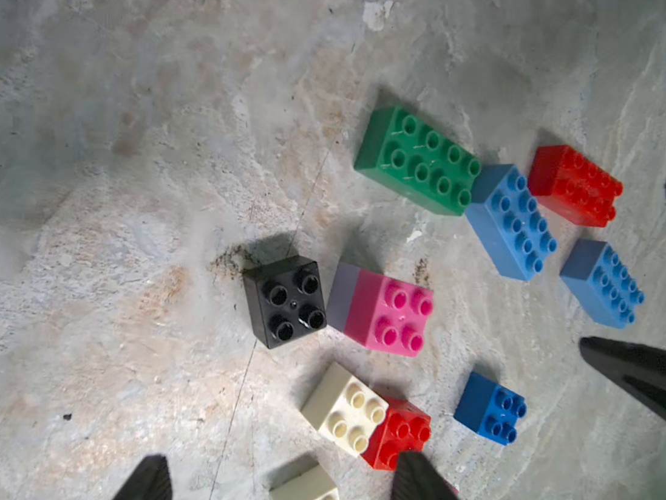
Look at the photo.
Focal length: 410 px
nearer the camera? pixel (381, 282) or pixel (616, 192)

pixel (381, 282)

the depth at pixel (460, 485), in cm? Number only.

29.2

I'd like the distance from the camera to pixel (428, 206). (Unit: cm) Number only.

24.1

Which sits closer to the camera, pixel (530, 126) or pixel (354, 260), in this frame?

pixel (354, 260)

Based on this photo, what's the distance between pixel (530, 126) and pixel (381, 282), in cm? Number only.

16.5

